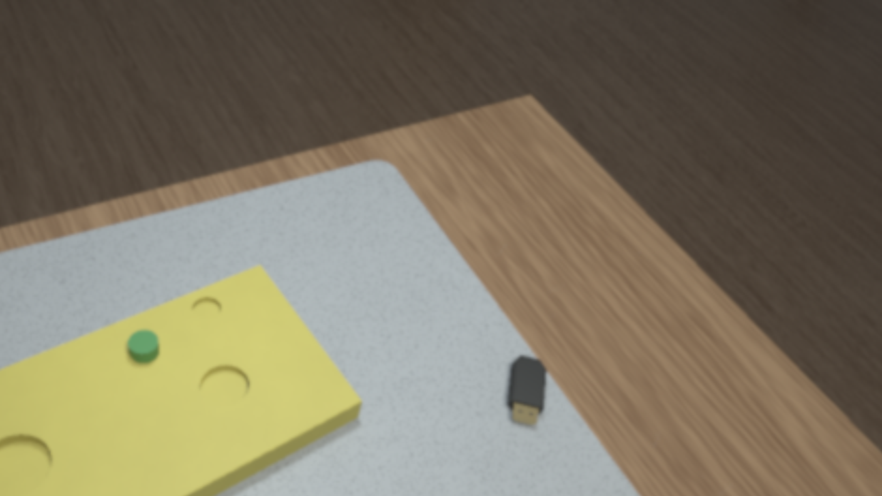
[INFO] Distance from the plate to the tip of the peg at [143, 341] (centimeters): 1
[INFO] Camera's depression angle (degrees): 46
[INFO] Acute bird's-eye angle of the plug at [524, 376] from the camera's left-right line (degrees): 81
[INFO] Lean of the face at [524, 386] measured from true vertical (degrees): 88
